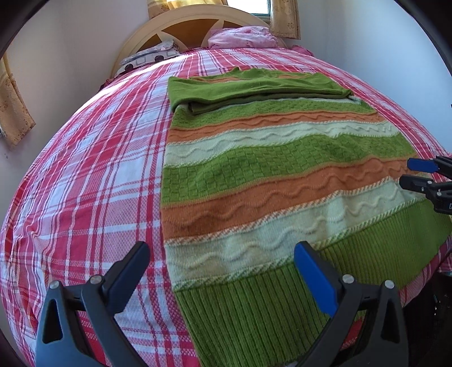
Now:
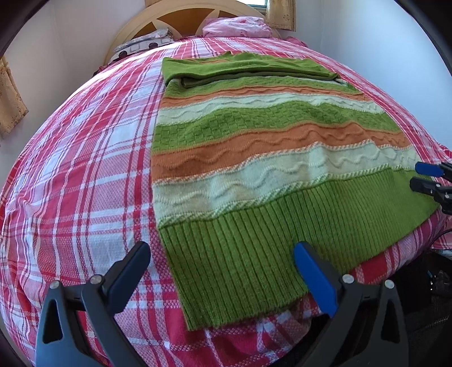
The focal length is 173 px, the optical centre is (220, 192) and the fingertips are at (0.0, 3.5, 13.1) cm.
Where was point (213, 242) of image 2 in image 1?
[228, 306]
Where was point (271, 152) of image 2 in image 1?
[289, 208]
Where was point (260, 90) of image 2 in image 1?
[274, 119]
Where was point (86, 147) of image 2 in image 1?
[91, 183]
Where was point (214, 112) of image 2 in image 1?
[227, 153]
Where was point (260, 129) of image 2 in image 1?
[277, 177]
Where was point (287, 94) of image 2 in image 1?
[304, 124]
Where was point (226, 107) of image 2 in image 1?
[240, 146]
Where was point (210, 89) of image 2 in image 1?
[221, 117]
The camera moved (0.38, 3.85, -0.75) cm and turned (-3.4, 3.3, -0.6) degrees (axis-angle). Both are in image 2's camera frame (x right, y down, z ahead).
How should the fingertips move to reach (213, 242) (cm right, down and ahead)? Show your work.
Match in image 1: (228, 306)
Lens distortion: too large to triangulate
Depth by eye ≈ 11.0 cm
Right of the camera = (x − centre x) × depth ÷ focal length = (213 − 220) × 11.0 ÷ 173 = -0.4 cm
Down from the camera = (y − centre y) × depth ÷ focal length = (242 − 192) × 11.0 ÷ 173 = 3.2 cm
From the fingertips = (right, down, depth) − fingertips = (-0.4, 3.2, 11.0) − (0.0, 3.5, 13.1) = (-0.4, -0.3, -2.1) cm
Between the fingers? yes
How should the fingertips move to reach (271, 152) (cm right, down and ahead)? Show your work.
Match in image 1: (289, 208)
Lens distortion: small
Corrected for the turn = (289, 208) rotated by (3.4, -3.3, 0.6) degrees = (277, 198)
Disparity in y = 198 − 152 = 46 px
Pixels from centre = 198 − 192 = 6 px
Depth = (focal length × move down − pixels from centre × move ahead) ÷ disparity = (173 × 3.85 − 6 × (-0.75)) ÷ 46 = (666.05 − (-4.5)) ÷ 46 = 670.55 ÷ 46 = 14.6 cm
Right of the camera ≈ 4.5 cm
Down from the camera ≈ -3.6 cm
From the fingertips = (right, down, depth) − fingertips = (4.5, -3.6, 14.6) − (0.0, 3.5, 13.1) = (4.5, -7.1, 1.5) cm
Between the fingers? no
